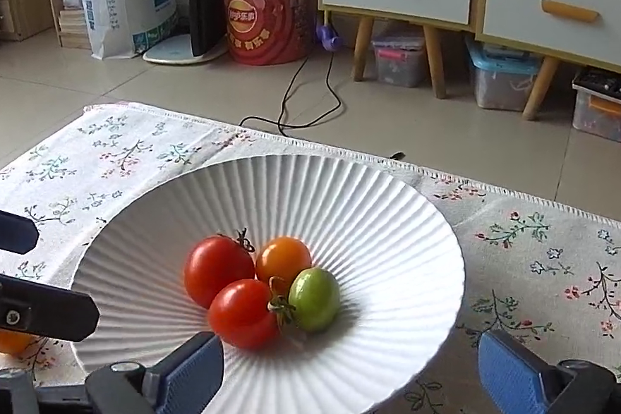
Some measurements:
The real-world width of the green fruit at (313, 297) is close to 0.026m.
The Euclidean distance from the green fruit at (313, 297) to the orange tomato at (282, 259) measures 0.033m.
Along the camera's viewing axis, the green fruit at (313, 297) is 0.263m out.
